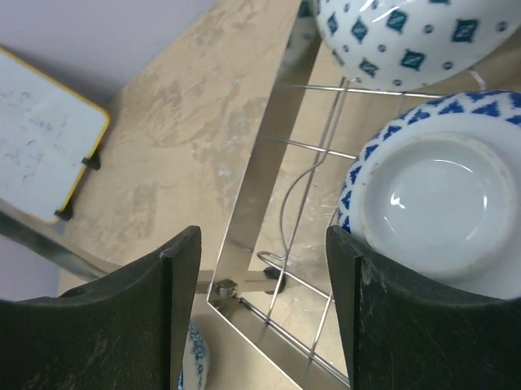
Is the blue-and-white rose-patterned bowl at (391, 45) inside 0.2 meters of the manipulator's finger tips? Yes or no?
Yes.
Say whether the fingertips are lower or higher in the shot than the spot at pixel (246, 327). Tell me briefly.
In the shot, the fingertips appear higher than the spot at pixel (246, 327).
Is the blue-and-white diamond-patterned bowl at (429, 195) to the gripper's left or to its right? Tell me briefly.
For the blue-and-white diamond-patterned bowl at (429, 195), it's right.
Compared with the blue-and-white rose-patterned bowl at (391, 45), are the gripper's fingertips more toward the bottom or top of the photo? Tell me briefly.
The gripper's fingertips are closer to the bottom edge than the blue-and-white rose-patterned bowl at (391, 45).
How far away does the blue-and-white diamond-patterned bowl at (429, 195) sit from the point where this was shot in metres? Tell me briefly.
It's roughly 0.111 meters from the lens.
